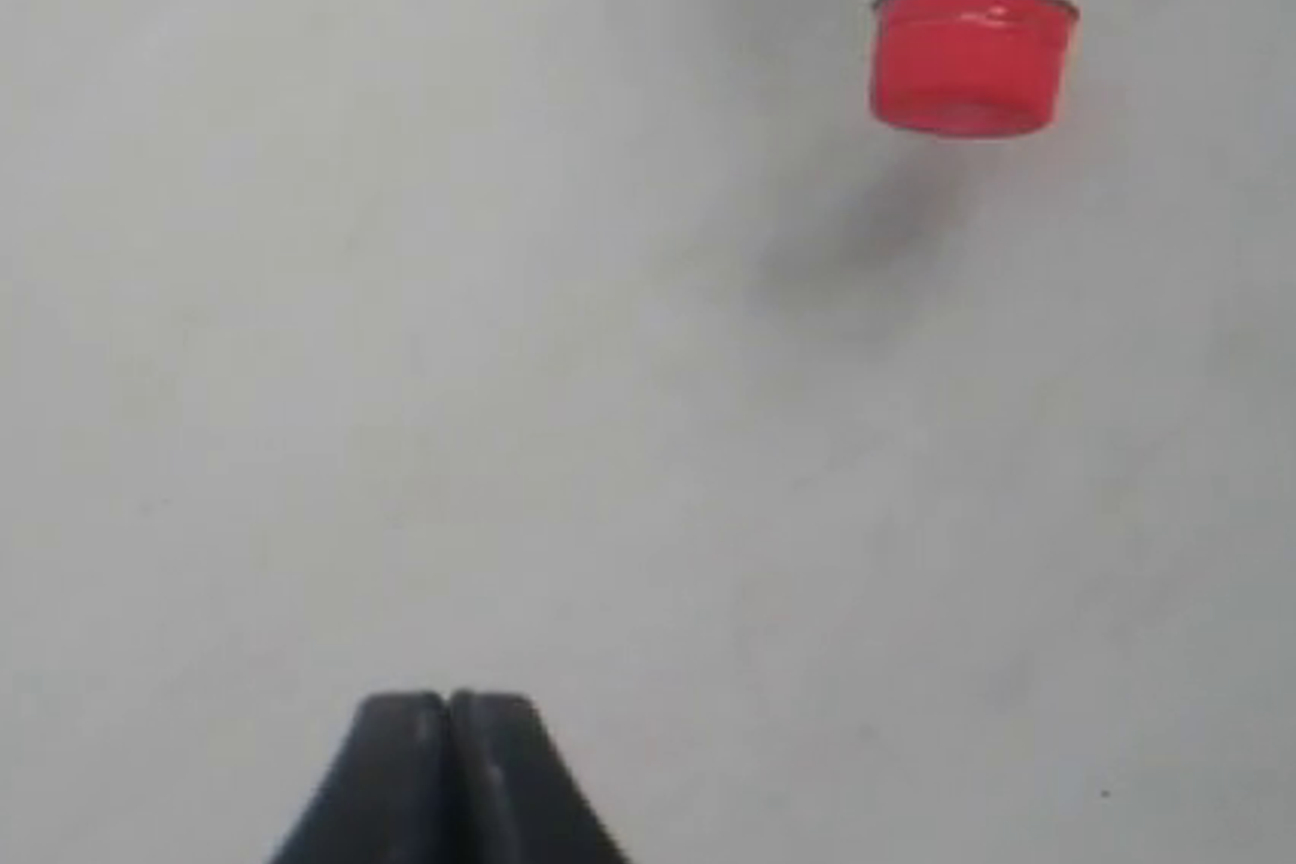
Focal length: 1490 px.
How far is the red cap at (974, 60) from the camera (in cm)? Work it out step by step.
Physical size ≈ 3.1 cm
Edges: (873, 52), (1062, 67)
Size in pixels = √((1062 − 873)² + (67 − 52)²) = 190 px
Distance from the camera = focal length × physical size ÷ size in pixels = 1490 × 3.1 ÷ 190 = 24.3 cm
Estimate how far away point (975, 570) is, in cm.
27.8
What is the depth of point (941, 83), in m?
0.25
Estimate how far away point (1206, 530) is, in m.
0.26
